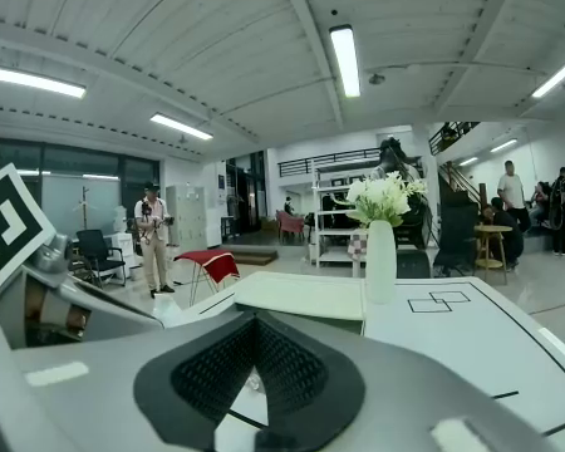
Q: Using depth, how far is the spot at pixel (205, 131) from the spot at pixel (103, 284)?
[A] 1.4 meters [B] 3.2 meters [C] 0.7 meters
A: [B]
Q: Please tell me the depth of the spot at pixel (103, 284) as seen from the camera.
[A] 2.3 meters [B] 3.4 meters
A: [A]
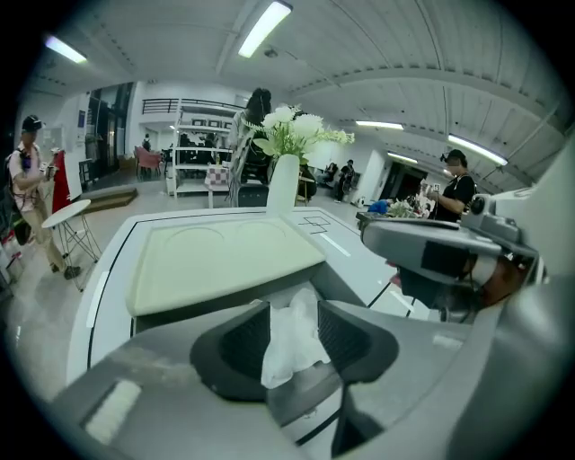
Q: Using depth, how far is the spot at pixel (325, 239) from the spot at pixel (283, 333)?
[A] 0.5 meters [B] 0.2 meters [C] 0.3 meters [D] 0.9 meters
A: [C]
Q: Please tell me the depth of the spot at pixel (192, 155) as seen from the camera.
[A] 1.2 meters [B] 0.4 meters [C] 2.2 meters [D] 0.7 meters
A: [C]
